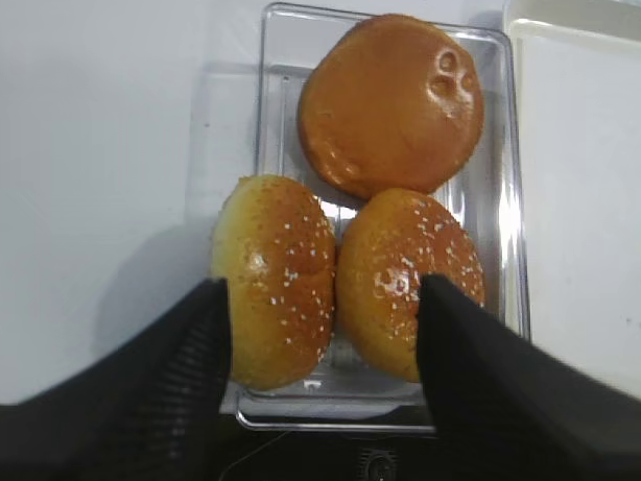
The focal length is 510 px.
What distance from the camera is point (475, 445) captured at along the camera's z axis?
3.39 inches

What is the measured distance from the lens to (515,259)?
11.22 inches

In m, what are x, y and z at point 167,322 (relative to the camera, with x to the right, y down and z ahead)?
(-0.028, 0.015, 0.094)

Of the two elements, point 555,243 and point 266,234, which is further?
point 555,243

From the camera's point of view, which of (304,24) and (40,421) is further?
(304,24)

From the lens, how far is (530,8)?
31.3cm

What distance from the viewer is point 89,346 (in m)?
0.256

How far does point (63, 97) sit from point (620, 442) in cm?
29.7

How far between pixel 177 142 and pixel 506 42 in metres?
0.191

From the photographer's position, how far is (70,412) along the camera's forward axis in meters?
0.065

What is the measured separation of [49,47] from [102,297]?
5.65 inches

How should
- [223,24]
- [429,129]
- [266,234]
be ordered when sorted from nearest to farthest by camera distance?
[266,234], [429,129], [223,24]

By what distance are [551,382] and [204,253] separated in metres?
0.220

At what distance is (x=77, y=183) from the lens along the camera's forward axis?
0.269m

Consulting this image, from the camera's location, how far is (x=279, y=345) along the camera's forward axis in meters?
0.198

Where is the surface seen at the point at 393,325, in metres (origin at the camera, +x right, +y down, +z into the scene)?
(0.031, 0.036, 0.222)

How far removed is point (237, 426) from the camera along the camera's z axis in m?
0.261
